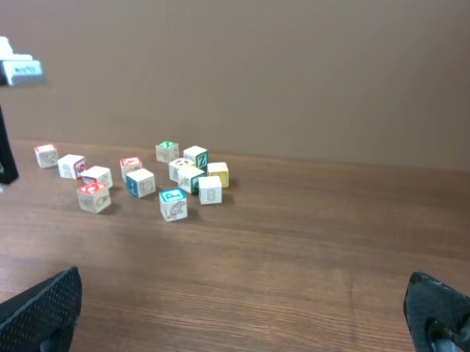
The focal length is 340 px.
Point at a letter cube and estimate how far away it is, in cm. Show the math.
Position in the image: (141, 186)
Opposite edges: (139, 169), (142, 197)
Size in pixels = √((142 - 139)² + (197 - 169)²) = 28 px
Actual size ≈ 4.1 cm
Depth = focal length × actual size / size in pixels = 340 × 4.1 / 28 = 49.8 cm
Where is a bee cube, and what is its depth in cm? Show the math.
Position in the image: (208, 182)
Opposite edges: (209, 176), (211, 203)
Size in pixels = √((211 - 209)² + (203 - 176)²) = 27 px
Actual size ≈ 3.8 cm
Depth = focal length × actual size / size in pixels = 340 × 3.8 / 27 = 47.9 cm
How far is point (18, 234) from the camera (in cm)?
39.9
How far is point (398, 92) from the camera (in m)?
0.565
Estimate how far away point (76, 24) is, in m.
0.581
